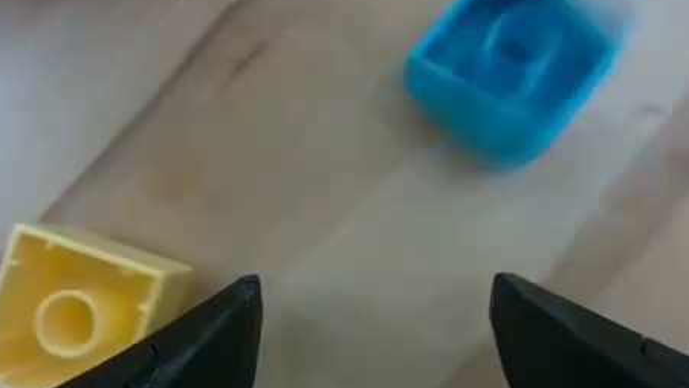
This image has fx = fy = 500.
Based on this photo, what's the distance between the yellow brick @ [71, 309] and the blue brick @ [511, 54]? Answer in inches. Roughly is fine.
4 inches
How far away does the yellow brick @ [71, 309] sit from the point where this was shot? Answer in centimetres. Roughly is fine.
10 centimetres
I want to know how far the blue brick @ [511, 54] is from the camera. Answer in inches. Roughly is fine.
4 inches
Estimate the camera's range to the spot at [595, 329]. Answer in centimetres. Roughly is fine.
8 centimetres
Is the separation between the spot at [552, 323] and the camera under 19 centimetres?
Yes
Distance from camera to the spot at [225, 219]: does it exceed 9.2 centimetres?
Yes
